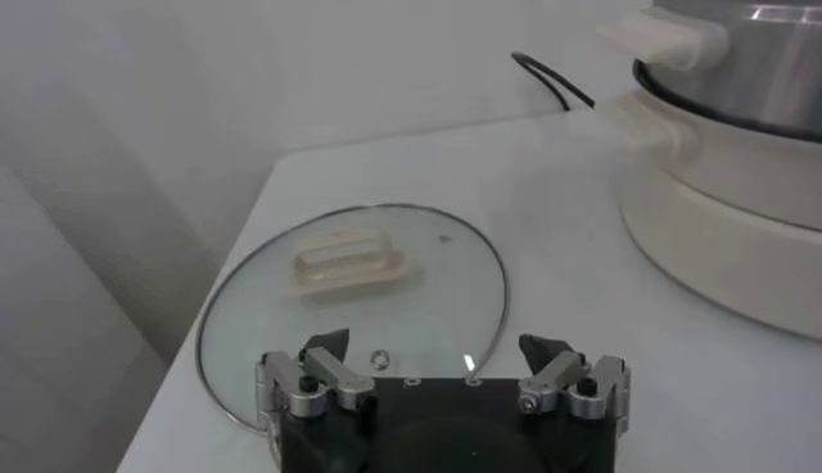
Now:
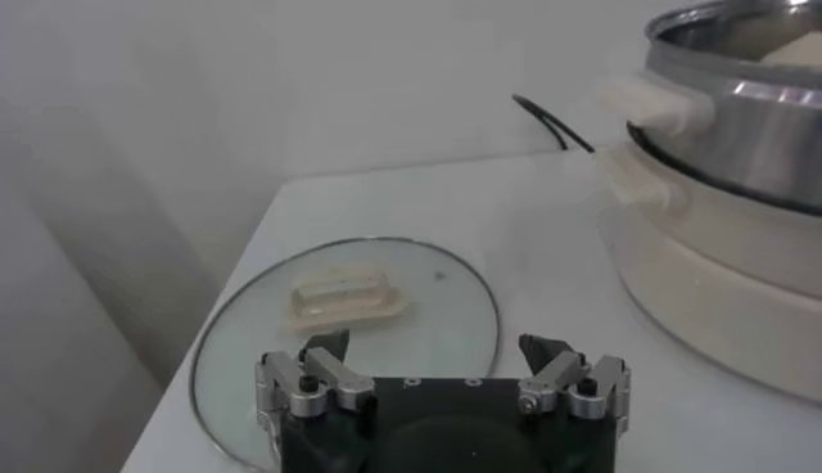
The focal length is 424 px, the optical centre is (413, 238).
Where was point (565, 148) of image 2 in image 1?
[568, 109]
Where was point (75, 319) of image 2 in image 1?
[79, 302]
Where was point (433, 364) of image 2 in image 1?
[441, 325]
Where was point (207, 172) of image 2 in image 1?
[202, 150]
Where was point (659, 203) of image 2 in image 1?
[669, 147]
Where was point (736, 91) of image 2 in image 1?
[753, 17]
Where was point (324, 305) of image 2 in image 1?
[327, 271]
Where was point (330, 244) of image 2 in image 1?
[331, 214]
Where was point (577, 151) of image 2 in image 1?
[580, 109]
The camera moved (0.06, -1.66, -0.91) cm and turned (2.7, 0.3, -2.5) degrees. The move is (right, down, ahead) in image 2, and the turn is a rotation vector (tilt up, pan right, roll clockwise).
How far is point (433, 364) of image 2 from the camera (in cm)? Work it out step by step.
Same point in image 1: (441, 325)
Lens distortion: small
Corrected for the turn = (441, 325) rotated by (-2.7, -0.3, 2.5) degrees = (435, 347)
Disparity in y = 347 − 364 = -17 px
Pixels from centre = 347 − 238 = 109 px
Depth = (focal length × move down − pixels from centre × move ahead) / disparity = (424 × (-1.66) − 109 × (-0.91)) / (-17) = (-703.84 − (-99.19)) / (-17) = -604.65 / (-17) = 35.6 cm
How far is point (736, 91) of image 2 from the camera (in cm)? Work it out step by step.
Same point in image 1: (753, 17)
Lens distortion: small
Corrected for the turn = (753, 17) rotated by (-2.7, -0.3, 2.5) degrees = (751, 57)
Disparity in y = 57 − 91 = -34 px
Pixels from centre = 57 − 238 = -181 px
Depth = (focal length × move down − pixels from centre × move ahead) / disparity = (424 × (-1.66) − (-181) × (-0.91)) / (-34) = (-703.84 − 164.71) / (-34) = -868.55 / (-34) = 25.5 cm
